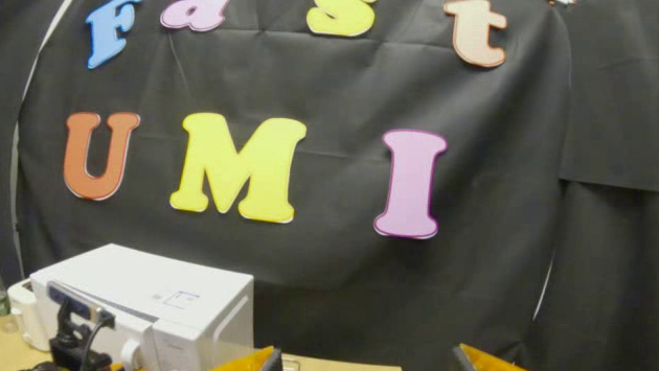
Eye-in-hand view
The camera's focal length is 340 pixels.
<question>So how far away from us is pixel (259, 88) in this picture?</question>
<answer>Roughly 89.3 centimetres</answer>
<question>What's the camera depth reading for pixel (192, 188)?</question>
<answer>Roughly 89.5 centimetres</answer>
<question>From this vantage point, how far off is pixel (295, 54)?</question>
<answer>Roughly 88.2 centimetres</answer>
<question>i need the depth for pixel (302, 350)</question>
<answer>Roughly 85.9 centimetres</answer>
